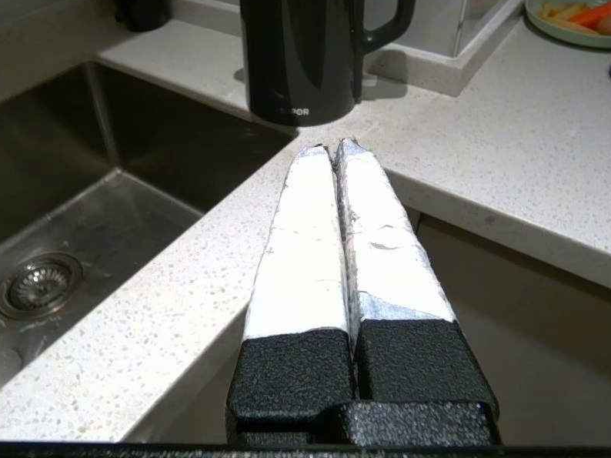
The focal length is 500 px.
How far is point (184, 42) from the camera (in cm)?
77.5
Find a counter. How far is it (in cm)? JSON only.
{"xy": [533, 135], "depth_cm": 57.1}
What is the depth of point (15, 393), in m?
0.36
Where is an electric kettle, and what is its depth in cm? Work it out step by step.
Location: (302, 11)
Endpoints: (240, 16), (412, 16)
Span in pixels = 412 - 240 = 172 px
Physical span ≈ 18.9 cm
Depth = focal length × physical span / span in pixels = 500 × 18.9 / 172 = 54.9 cm
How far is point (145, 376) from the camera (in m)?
0.36
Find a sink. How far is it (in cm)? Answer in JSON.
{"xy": [25, 227], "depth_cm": 70.9}
